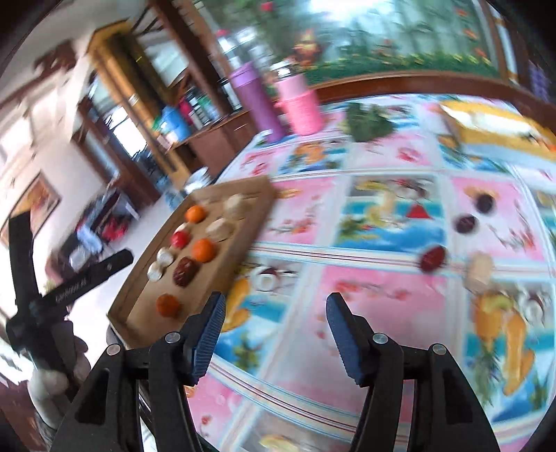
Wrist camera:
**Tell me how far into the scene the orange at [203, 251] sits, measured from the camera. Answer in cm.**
Roughly 27.6 centimetres.

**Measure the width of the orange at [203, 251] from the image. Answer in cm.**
3.3 centimetres wide.

